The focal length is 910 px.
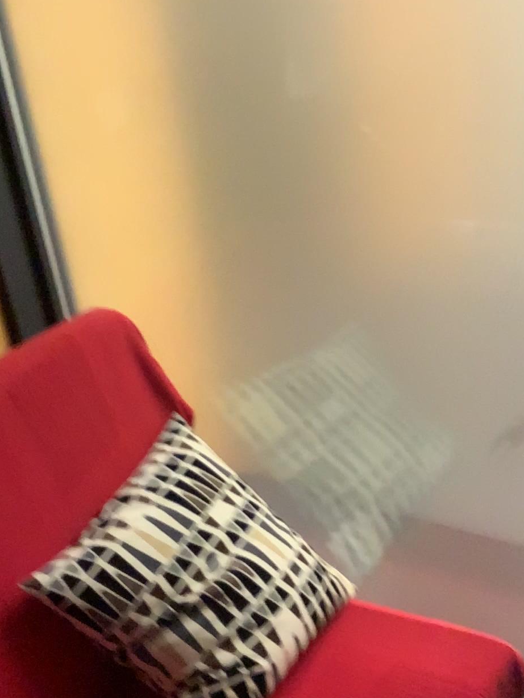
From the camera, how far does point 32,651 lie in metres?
1.40

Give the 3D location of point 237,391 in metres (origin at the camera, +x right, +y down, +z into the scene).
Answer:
(-0.05, 0.08, 1.74)

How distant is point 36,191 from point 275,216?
0.46 m

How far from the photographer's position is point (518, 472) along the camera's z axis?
2023mm

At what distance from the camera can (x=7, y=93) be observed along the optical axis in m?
1.66

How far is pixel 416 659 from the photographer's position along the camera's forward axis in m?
1.42

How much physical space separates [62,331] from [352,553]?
687mm

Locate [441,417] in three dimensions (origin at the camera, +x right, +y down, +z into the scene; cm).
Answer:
(35, 13, 176)

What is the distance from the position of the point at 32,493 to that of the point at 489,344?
2.85ft

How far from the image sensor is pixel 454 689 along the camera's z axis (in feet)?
4.48

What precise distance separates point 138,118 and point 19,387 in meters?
0.58

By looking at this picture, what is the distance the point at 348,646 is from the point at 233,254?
2.43 feet

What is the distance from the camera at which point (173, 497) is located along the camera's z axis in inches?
58.9

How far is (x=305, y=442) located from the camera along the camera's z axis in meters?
1.71

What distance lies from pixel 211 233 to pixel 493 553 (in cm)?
78

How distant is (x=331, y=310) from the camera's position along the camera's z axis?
1.74 m

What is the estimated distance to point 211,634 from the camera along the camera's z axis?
1.37 meters

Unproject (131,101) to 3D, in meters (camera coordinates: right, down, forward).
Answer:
(-0.24, -0.46, 1.71)
